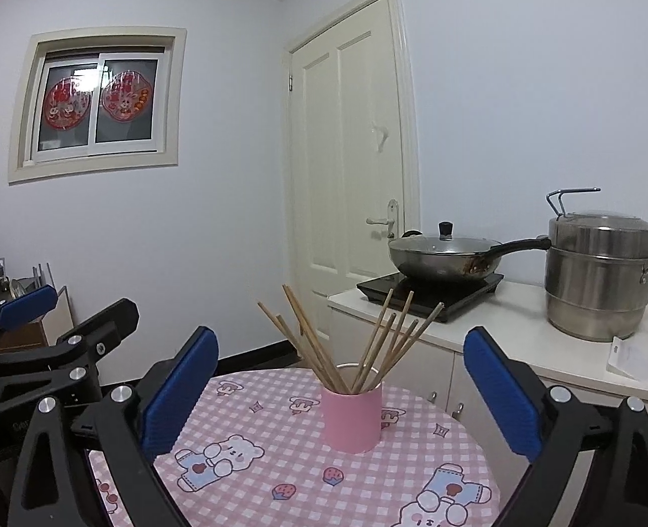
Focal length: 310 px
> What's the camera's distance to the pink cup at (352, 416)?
0.353 m
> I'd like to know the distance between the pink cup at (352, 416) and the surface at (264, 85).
1.907 m
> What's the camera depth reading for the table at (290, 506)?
0.279 m
